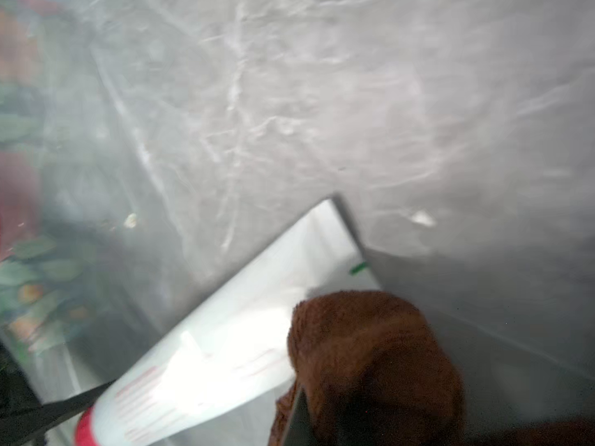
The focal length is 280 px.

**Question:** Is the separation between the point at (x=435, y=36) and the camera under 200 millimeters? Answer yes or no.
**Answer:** yes

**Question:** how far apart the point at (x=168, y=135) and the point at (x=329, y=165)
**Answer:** about 101 millimeters

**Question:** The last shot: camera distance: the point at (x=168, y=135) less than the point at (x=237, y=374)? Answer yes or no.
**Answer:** no

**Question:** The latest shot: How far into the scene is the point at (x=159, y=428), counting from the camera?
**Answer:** about 132 millimeters

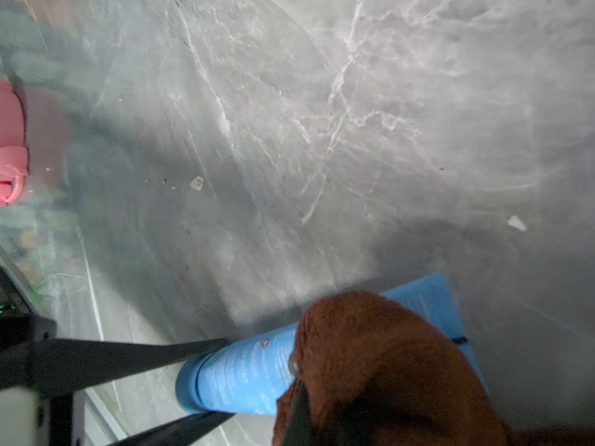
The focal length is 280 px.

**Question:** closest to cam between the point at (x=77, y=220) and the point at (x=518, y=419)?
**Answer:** the point at (x=518, y=419)

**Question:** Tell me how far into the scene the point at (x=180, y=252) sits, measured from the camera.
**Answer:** about 197 millimeters

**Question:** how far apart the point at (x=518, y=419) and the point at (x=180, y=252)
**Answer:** about 196 millimeters

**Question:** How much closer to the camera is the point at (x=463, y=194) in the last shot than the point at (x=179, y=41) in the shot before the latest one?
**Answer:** 41 millimeters

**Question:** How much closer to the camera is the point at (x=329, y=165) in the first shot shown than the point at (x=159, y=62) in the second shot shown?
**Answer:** 111 millimeters

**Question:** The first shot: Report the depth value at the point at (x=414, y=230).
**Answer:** about 87 millimeters

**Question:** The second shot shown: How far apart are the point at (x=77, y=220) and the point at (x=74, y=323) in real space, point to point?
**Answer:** about 93 millimeters

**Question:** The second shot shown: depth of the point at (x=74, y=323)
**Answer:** about 282 millimeters

